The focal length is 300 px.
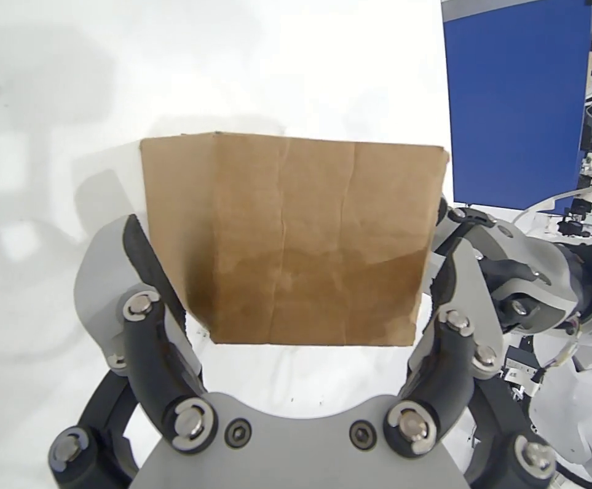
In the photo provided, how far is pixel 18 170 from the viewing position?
4.81 inches

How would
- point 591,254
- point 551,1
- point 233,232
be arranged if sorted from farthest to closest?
1. point 551,1
2. point 591,254
3. point 233,232

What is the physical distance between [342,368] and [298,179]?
305mm

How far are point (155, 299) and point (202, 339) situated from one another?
138 millimetres

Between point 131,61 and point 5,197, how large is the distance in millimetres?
86

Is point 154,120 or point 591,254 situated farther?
point 591,254

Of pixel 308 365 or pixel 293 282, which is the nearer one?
pixel 293 282

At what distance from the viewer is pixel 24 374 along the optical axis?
141 mm

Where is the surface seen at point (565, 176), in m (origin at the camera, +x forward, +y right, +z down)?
(0.789, 0.774, -0.192)

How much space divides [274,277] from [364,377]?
34.3 cm

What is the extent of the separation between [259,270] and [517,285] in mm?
142

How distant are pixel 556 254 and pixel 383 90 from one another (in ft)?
0.681

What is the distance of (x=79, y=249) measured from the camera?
146 mm

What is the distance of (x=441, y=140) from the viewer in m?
0.392

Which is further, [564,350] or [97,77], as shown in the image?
[564,350]

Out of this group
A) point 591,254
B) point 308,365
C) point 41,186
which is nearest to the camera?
point 41,186

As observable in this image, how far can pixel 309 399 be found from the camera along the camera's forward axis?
1.034 feet

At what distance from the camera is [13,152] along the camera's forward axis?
12.0 cm

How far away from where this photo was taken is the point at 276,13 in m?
0.187

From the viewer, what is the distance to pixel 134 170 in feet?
0.505

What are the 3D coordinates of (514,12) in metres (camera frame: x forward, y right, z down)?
(0.633, 0.527, -0.558)

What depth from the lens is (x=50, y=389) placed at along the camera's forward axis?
0.150m

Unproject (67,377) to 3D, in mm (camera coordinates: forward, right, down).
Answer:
(155, -122, 71)
